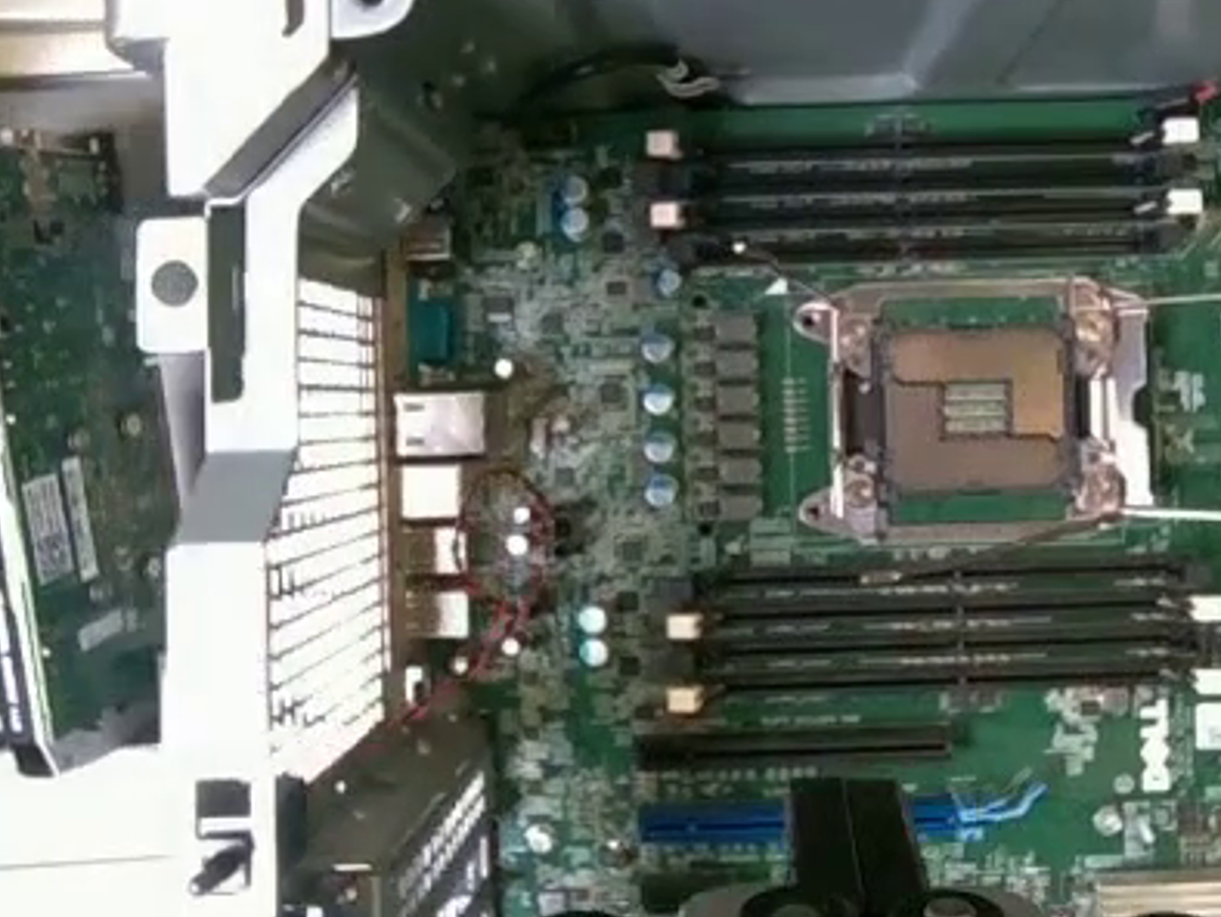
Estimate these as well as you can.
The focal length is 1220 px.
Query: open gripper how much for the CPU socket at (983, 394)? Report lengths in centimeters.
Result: 8.7 cm.
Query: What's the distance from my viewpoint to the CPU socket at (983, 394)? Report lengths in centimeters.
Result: 35.9 cm.
